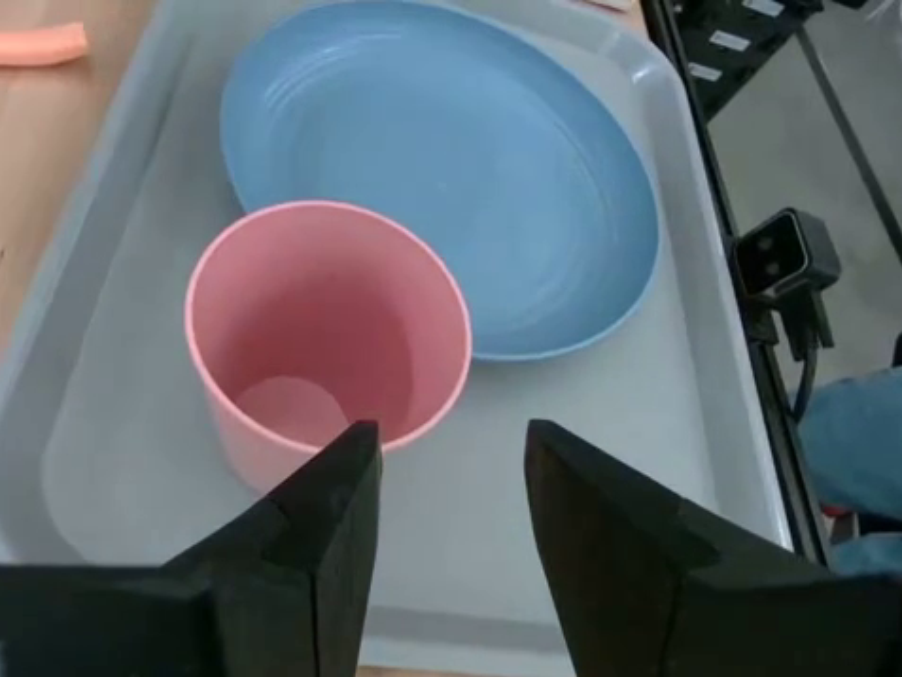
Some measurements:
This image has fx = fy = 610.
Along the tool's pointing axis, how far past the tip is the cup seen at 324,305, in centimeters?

12.9 centimeters

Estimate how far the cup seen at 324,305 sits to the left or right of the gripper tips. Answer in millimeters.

36 millimeters to the left

